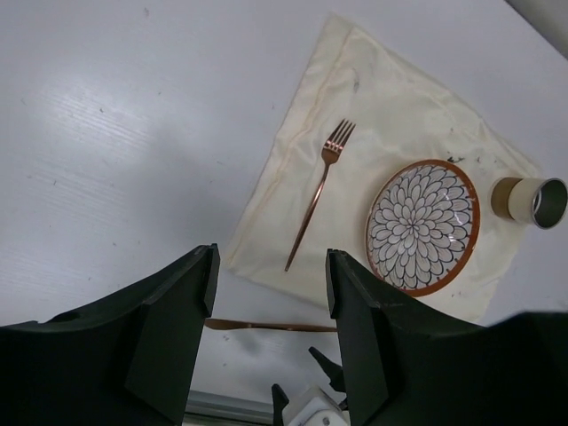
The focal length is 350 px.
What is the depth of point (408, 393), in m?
0.062
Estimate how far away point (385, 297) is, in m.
0.091
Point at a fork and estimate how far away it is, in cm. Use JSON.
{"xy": [334, 145], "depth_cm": 45.8}
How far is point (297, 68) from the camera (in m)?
0.431
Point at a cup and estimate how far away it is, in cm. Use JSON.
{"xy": [529, 200], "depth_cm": 51.2}
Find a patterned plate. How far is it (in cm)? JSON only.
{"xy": [422, 224], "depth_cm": 53.4}
